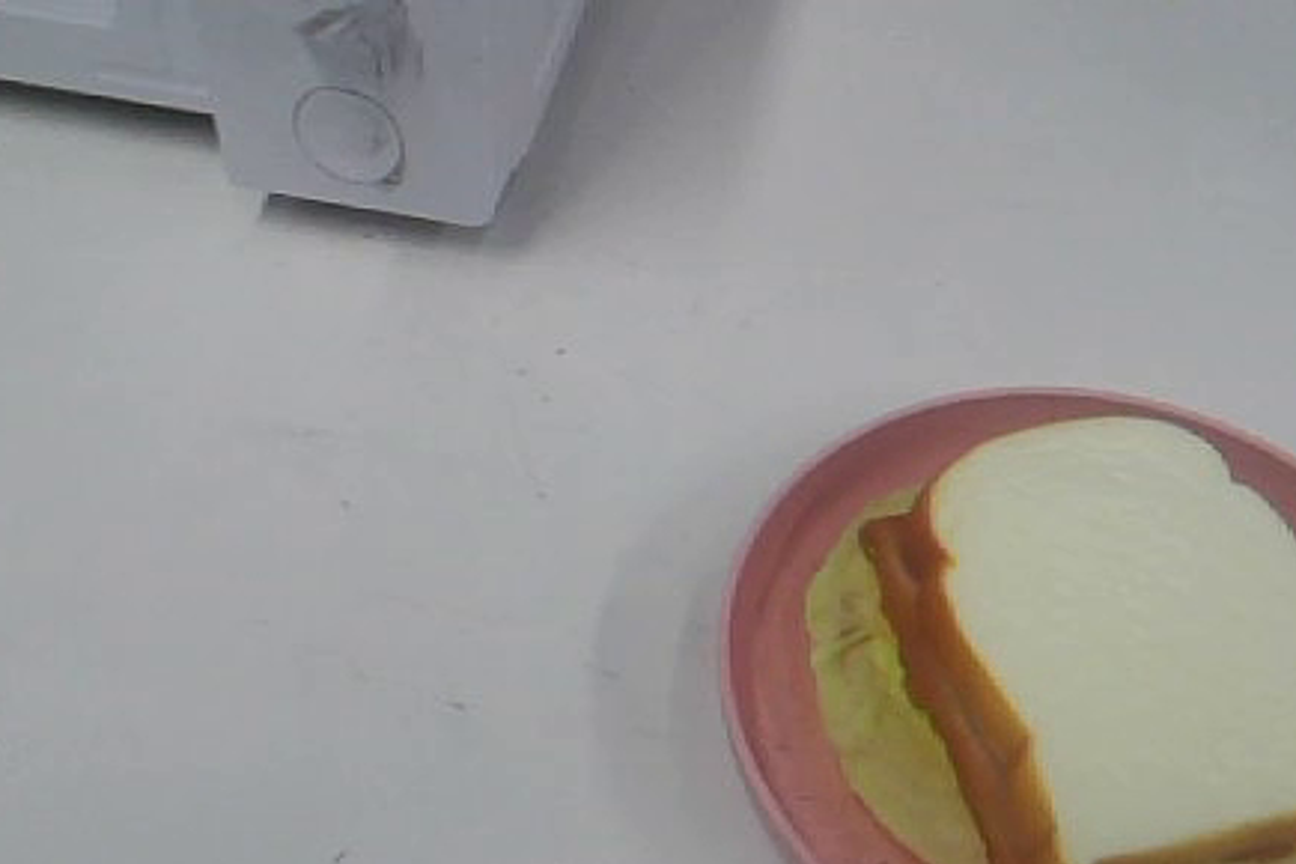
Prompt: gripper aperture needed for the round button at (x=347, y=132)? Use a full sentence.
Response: To grasp the round button at (x=347, y=132), the gripper must open about 3.4 centimetres.

